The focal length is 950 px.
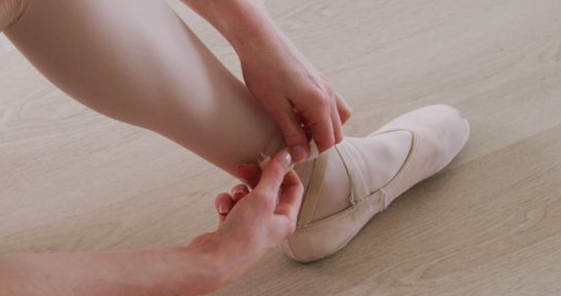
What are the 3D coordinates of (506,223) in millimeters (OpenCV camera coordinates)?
(275, 93, 1190)

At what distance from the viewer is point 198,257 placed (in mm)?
879

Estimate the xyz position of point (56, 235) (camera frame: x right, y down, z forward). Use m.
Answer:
(-0.27, 0.11, 1.14)

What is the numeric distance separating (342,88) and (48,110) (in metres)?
0.40

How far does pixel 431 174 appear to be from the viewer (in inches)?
47.8

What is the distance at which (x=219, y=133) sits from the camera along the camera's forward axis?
39.0 inches

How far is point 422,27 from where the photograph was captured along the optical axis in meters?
1.37

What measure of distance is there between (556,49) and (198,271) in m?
0.71

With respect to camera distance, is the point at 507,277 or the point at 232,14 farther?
the point at 507,277

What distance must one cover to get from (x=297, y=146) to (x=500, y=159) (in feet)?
1.17

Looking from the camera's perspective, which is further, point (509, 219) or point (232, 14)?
point (509, 219)

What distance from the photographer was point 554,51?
4.44ft

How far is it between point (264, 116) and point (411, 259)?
283mm

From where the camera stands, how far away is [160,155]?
1215 millimetres

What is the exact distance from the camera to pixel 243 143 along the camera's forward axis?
1.01m

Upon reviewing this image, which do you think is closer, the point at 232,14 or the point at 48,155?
the point at 232,14

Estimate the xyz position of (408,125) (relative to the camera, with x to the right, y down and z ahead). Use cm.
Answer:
(16, -3, 119)

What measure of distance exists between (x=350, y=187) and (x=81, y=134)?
363 mm

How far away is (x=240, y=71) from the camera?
4.22 ft

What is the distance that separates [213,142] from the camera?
3.29 feet

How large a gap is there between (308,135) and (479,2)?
50 cm
